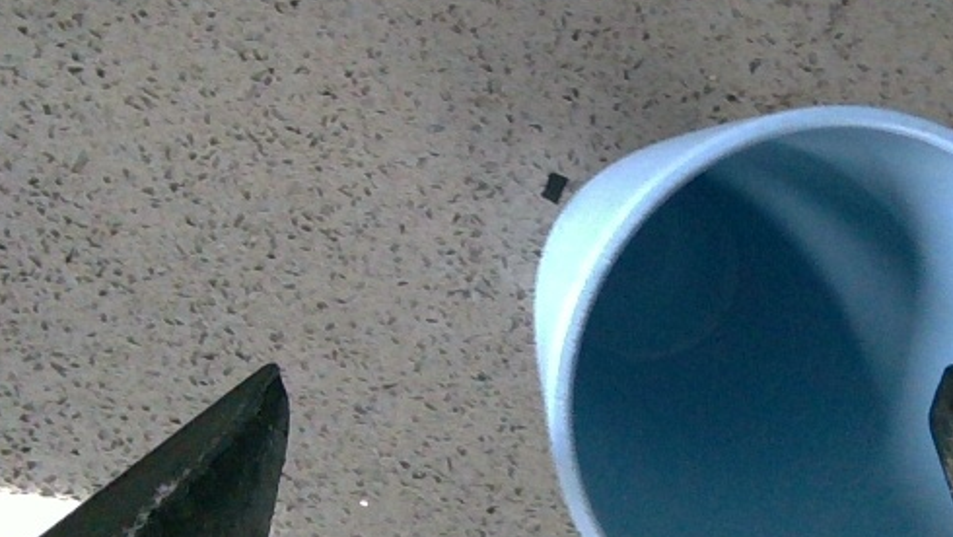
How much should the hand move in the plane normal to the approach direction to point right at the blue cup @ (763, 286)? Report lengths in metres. 0.050 m to the right / 0.043 m down
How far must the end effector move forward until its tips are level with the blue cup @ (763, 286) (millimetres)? 88 mm
